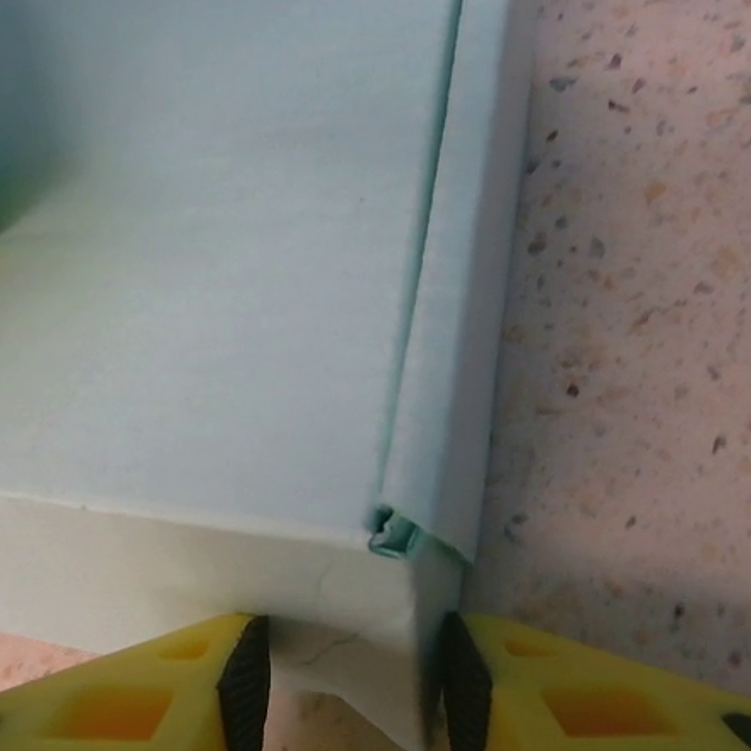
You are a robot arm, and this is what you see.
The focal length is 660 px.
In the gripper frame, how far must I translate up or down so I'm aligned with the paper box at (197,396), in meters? 0.038 metres up
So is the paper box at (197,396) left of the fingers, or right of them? left
